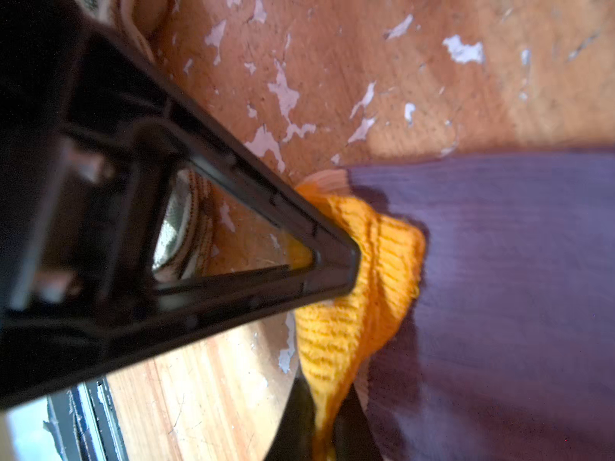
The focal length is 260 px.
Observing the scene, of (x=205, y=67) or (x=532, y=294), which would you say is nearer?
(x=532, y=294)

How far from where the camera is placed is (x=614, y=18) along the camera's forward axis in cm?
5.5

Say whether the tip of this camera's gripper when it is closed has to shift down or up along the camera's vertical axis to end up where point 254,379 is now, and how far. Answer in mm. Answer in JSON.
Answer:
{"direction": "down", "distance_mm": 19}

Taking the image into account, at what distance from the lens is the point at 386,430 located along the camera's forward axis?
0.096 meters

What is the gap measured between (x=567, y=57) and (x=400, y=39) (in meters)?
0.043

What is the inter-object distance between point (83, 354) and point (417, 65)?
10.5 cm

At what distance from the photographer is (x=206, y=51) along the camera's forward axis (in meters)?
0.118

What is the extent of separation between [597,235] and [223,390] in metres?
0.160

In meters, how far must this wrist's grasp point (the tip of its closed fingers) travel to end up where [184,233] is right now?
0.077

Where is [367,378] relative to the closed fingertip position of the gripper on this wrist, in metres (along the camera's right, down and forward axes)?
(0.018, 0.004, 0.002)

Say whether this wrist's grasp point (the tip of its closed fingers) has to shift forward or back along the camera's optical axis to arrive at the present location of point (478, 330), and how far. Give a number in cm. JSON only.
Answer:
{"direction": "back", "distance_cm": 1.9}

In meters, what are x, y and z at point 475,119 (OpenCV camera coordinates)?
(0.049, -0.030, 0.071)

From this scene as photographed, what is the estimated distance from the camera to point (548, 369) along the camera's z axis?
6.9 cm

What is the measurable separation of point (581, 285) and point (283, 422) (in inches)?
3.32

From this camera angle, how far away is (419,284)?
84 mm

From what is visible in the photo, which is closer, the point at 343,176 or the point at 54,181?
the point at 54,181

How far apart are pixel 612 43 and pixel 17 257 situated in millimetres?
128

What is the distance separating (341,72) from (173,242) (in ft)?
0.331

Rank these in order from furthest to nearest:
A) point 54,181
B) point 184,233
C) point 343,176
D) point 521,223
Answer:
point 184,233 > point 343,176 > point 521,223 > point 54,181

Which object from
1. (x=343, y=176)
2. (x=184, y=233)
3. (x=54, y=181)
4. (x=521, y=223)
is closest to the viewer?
(x=54, y=181)

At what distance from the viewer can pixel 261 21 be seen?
0.102 metres

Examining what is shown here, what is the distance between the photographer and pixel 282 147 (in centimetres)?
10.4

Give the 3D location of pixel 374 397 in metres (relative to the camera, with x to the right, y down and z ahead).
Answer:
(0.025, 0.058, 0.097)

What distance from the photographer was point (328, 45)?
90 millimetres

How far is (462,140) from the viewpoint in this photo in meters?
0.073

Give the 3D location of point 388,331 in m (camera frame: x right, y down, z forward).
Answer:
(0.026, 0.030, 0.082)

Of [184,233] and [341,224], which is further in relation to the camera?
[184,233]
